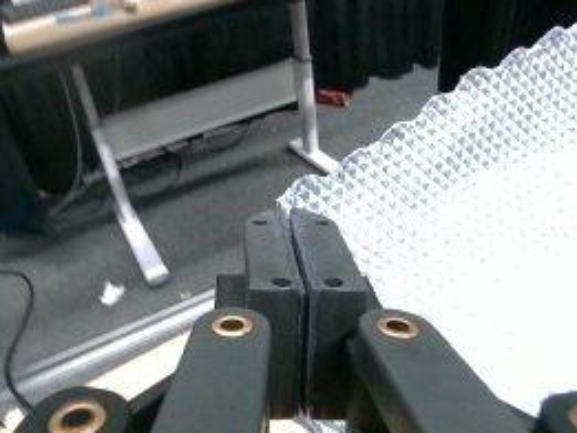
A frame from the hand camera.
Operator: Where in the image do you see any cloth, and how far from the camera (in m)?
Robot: x=547, y=248, 0.18 m
